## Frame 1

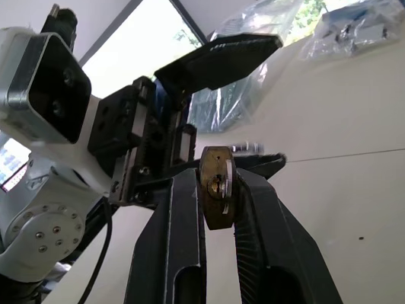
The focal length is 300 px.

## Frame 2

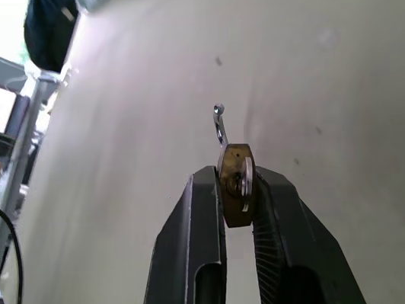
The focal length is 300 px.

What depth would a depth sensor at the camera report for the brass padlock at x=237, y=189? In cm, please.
9.1cm

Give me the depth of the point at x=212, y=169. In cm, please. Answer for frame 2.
9.2cm

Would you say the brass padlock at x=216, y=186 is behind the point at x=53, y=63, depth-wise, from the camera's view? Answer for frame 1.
no

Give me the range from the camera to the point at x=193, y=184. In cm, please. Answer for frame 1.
8.3cm

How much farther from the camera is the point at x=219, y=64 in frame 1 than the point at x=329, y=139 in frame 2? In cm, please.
4.0cm

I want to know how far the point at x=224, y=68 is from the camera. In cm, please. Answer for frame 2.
18.4cm

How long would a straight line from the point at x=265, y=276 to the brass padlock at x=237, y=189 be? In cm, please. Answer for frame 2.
2.8cm

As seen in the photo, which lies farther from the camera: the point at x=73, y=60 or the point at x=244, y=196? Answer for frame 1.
the point at x=73, y=60

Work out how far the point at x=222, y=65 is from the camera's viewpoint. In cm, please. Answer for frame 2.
18.6cm

